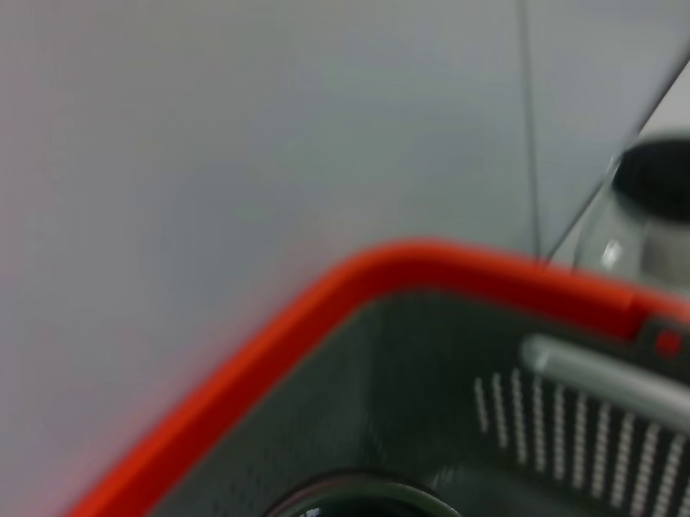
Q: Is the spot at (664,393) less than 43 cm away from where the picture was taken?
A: Yes
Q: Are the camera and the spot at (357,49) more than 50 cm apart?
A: No
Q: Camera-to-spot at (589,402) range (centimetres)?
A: In this image, the depth of the spot at (589,402) is roughly 30 cm.
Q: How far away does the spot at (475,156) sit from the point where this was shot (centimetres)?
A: The range from the camera to the spot at (475,156) is 38 cm.
